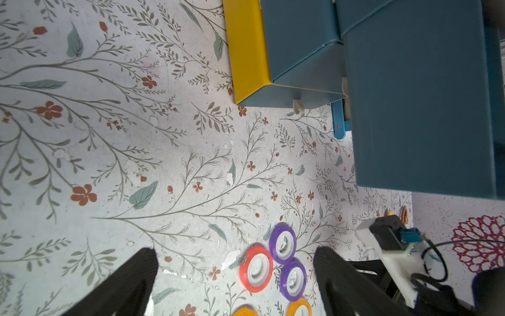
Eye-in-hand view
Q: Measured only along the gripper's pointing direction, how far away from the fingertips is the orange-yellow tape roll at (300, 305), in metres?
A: 0.092 m or so.
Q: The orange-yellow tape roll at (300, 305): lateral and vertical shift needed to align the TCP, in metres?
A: Adjust 0.100 m to the right and 0.246 m down.
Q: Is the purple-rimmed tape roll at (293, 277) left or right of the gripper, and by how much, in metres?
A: 0.087 m to the right.
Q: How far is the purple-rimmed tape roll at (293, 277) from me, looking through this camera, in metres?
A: About 0.286 m from the camera.
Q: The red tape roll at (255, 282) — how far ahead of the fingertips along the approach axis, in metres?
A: Roughly 0.084 m ahead of the tips.
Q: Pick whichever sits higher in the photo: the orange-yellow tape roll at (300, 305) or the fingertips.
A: In the photo, the fingertips appear higher than the orange-yellow tape roll at (300, 305).
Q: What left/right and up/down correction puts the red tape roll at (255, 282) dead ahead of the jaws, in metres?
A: Shift 0.021 m to the right and 0.170 m down.
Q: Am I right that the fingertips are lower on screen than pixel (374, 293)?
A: No.
